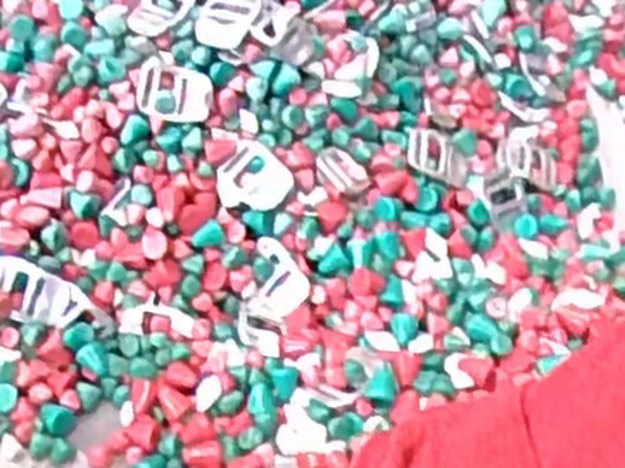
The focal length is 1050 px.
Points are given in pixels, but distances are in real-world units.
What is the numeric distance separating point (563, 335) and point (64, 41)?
29.5cm

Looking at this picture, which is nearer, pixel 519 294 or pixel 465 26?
pixel 519 294

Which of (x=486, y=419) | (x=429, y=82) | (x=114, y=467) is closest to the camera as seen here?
(x=486, y=419)

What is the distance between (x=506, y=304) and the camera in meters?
0.525

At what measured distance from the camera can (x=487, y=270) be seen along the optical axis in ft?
1.800

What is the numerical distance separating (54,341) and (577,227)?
29.9 centimetres

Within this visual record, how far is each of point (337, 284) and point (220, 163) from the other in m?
0.086

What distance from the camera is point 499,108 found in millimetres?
630

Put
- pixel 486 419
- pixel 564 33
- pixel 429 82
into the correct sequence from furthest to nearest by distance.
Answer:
pixel 564 33, pixel 429 82, pixel 486 419

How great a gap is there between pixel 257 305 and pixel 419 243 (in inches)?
3.58

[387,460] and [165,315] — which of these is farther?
[165,315]

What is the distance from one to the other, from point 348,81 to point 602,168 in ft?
0.570

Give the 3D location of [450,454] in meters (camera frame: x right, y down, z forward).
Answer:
(0.043, 0.068, 0.329)

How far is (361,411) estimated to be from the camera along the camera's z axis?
491 mm

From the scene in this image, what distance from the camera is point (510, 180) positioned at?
1.951 feet

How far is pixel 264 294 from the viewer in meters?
0.539

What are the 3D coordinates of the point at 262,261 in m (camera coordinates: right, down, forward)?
(-0.026, 0.014, 0.539)

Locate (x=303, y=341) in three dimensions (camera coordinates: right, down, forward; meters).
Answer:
(-0.005, 0.053, 0.521)

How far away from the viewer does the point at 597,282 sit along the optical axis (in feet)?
1.843

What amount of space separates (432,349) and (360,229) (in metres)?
0.074

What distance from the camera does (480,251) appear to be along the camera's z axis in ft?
1.893

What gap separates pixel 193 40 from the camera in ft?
1.794

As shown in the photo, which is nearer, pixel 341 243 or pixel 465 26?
pixel 341 243
